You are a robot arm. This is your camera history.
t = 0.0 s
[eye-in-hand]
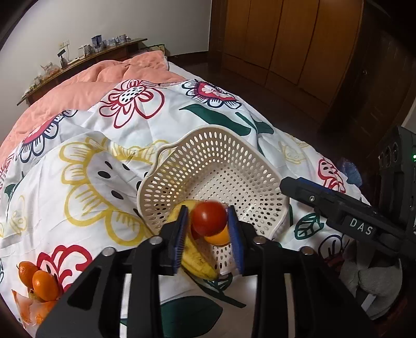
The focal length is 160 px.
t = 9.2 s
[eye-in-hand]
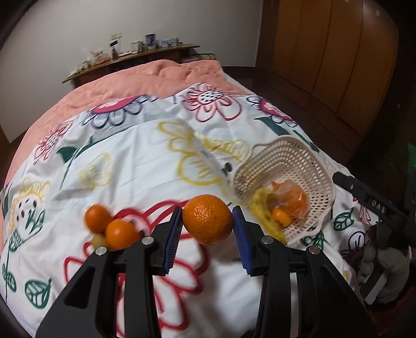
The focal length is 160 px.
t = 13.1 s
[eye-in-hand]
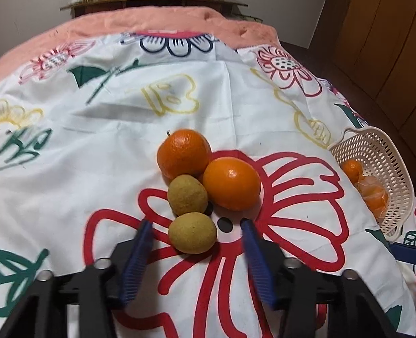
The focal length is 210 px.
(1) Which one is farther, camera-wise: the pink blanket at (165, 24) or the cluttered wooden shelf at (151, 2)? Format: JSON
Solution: {"result": "cluttered wooden shelf"}
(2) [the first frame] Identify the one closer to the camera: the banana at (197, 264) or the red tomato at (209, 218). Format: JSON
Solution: {"result": "red tomato"}
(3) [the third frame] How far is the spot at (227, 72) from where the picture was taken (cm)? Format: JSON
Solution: {"result_cm": 23.7}
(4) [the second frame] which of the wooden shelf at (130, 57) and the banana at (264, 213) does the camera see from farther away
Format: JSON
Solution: {"result": "wooden shelf"}
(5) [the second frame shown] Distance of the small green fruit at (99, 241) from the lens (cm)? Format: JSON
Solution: {"result_cm": 13.7}
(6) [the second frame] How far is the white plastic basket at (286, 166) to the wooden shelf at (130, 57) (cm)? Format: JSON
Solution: {"result_cm": 220.9}
